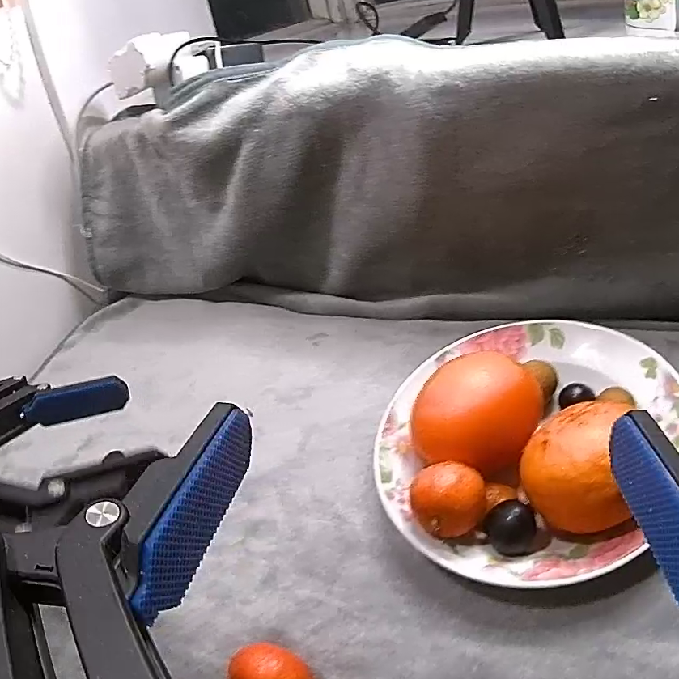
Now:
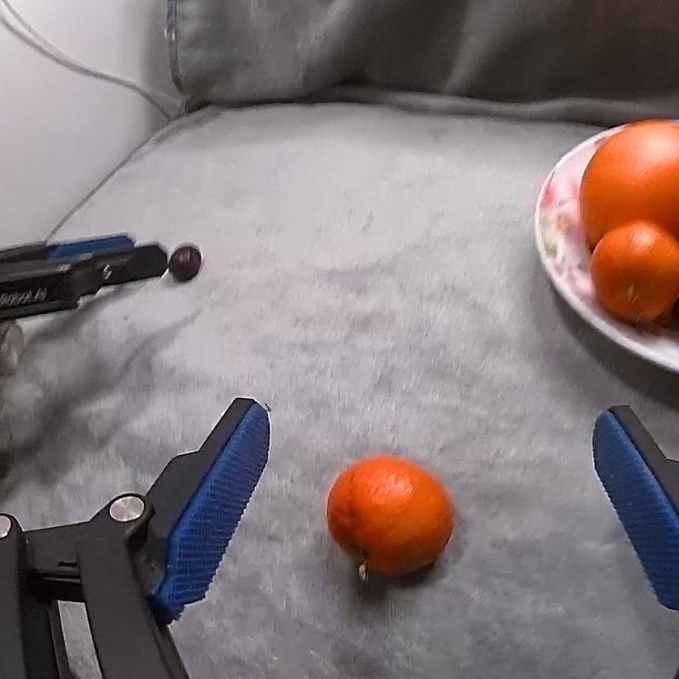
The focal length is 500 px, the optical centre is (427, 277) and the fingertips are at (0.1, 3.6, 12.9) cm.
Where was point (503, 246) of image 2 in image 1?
[362, 458]
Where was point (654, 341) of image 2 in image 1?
[466, 552]
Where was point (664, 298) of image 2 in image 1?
[469, 521]
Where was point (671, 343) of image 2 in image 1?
[481, 551]
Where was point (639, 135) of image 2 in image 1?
[460, 370]
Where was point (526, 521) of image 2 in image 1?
out of view
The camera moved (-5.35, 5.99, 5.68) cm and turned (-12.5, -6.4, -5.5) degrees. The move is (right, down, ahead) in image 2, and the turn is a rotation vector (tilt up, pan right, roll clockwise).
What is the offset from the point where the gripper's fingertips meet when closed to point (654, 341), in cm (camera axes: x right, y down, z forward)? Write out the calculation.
Match in image 1: (466, 552)
Lens distortion: too large to triangulate
Estimated depth ~ 17.5 cm
Right of the camera ~ 8.6 cm
Down from the camera ~ 2.4 cm
Offset = (right, down, depth) - fingertips = (8.6, 2.4, 17.5) - (0.1, 3.6, 12.9) = (8.5, -1.2, 4.6) cm
Between the fingers? no
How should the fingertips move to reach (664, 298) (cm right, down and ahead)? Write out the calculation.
Match in image 1: (469, 521)
Lens distortion: too large to triangulate
Estimated depth ~ 16.9 cm
Right of the camera ~ 8.7 cm
Down from the camera ~ 0.8 cm
Offset = (right, down, depth) - fingertips = (8.7, 0.8, 16.9) - (0.1, 3.6, 12.9) = (8.6, -2.8, 4.0) cm
Between the fingers? no
